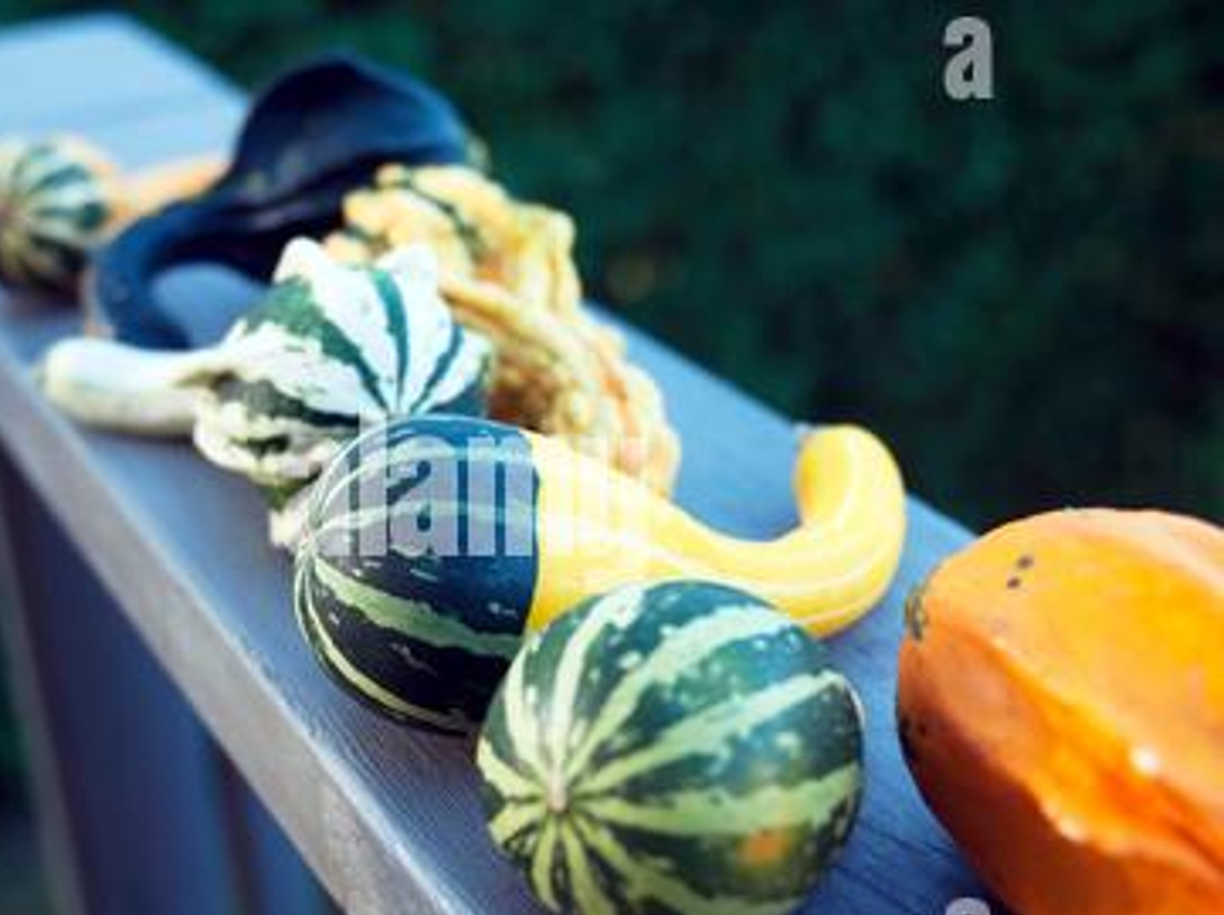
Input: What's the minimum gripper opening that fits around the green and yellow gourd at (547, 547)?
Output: Somewhere near 8 centimetres.
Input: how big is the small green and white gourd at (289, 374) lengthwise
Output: It comes to about 14 centimetres.
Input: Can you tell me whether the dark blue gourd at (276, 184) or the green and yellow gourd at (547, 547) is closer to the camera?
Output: The green and yellow gourd is in front.
